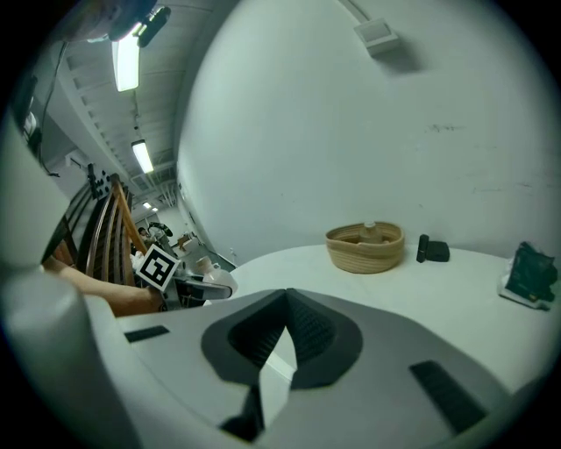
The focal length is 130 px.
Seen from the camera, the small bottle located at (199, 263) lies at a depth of 26.6 centimetres.
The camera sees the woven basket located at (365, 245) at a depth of 29.0 centimetres.
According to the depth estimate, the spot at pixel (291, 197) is 56.7 centimetres from the camera.
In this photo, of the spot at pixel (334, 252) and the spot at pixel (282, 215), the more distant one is the spot at pixel (282, 215).
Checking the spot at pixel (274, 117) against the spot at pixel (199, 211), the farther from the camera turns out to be the spot at pixel (199, 211).
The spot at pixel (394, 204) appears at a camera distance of 30.4 centimetres.
